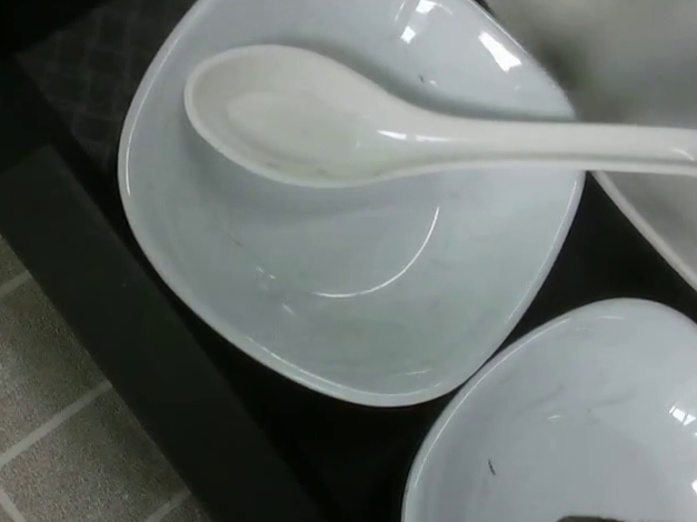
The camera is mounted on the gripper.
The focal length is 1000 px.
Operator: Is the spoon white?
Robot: Yes, the spoon is white.
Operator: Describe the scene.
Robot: Glossy white dishware sits on a dark surface, with a white spoon lying across one of the pieces. Grey tiles with lighter lines show at the lower left, beyond a dark edge.
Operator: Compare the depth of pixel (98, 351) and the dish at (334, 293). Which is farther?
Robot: the dish at (334, 293)
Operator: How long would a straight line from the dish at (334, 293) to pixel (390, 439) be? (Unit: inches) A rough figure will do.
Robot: 2 inches
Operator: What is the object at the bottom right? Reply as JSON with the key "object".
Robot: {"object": "white bowl"}
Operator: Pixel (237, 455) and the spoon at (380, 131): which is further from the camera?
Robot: the spoon at (380, 131)
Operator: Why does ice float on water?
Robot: Ice floats because it is less dense than liquid water.
